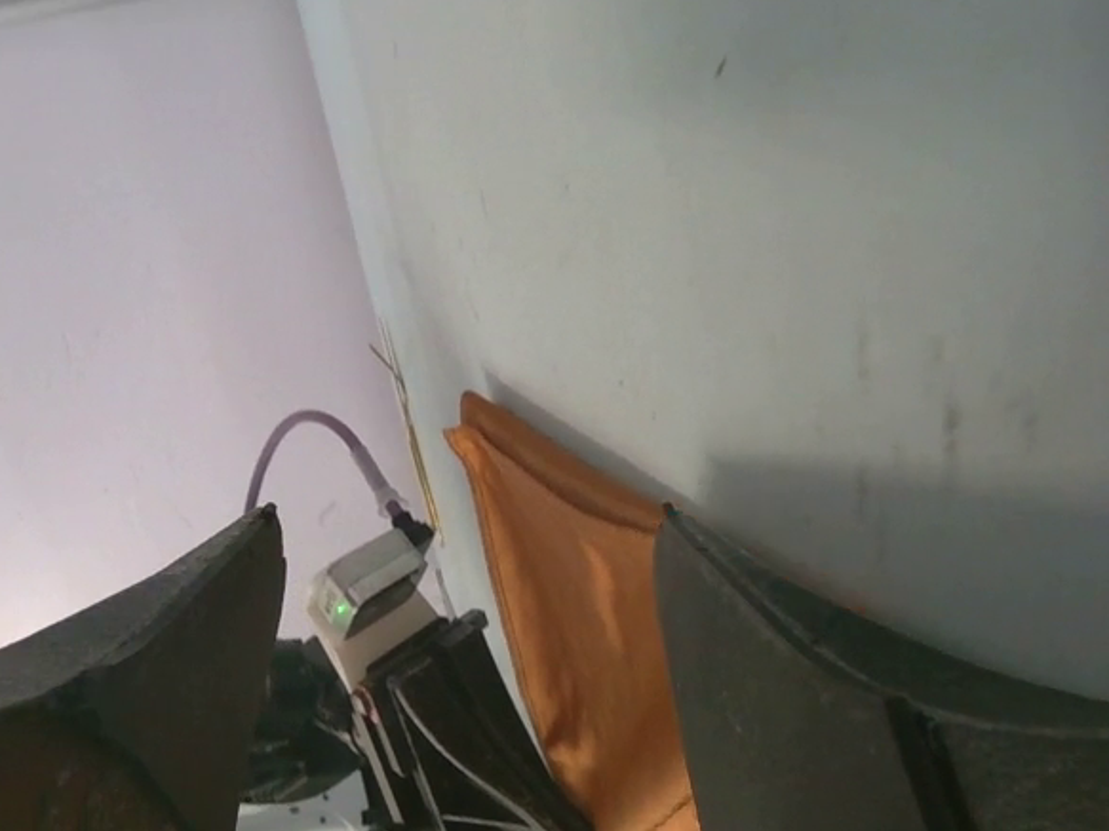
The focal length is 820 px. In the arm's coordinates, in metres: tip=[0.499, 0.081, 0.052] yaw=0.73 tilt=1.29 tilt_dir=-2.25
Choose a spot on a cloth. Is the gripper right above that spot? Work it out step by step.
Cloth: pixel (567, 527)
Where the gripper would land: (670, 463)
Offset right in the image ≈ -0.018 m
Offset up in the image ≈ -0.068 m
Image right, in the arm's axes = (cos(yaw), sin(yaw)) = (cos(0.73), sin(0.73)) = (0.745, 0.667)
Image up, in the arm's axes = (-sin(yaw), cos(yaw)) = (-0.667, 0.745)
Move = offset right × image right + offset up × image up = -0.018 × (0.745, 0.667) + (-0.068) × (-0.667, 0.745) = (0.032, -0.063) m
Goal = tip + move = (0.499, 0.081) + (0.032, -0.063) = (0.531, 0.018) m
Distance to move = √(0.032² + (-0.063)²) = 0.071 m
Lined up (within 0.02 m)? 0.071 ≥ 0.02, so no
